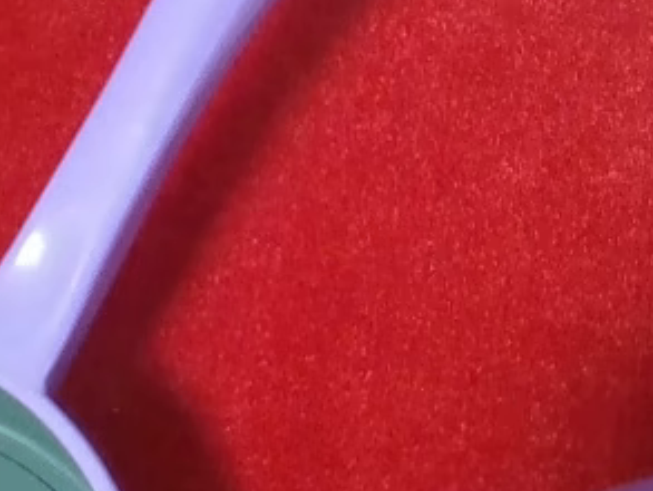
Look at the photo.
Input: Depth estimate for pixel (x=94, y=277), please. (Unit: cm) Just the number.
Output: 24.4
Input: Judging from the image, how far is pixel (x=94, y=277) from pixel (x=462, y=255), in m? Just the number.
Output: 0.078
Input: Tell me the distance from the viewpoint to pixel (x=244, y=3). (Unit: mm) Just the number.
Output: 253
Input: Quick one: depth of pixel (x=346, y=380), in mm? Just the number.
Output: 269
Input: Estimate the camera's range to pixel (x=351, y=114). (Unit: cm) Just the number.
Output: 29.5
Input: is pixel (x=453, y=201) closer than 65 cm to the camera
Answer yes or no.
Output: Yes.
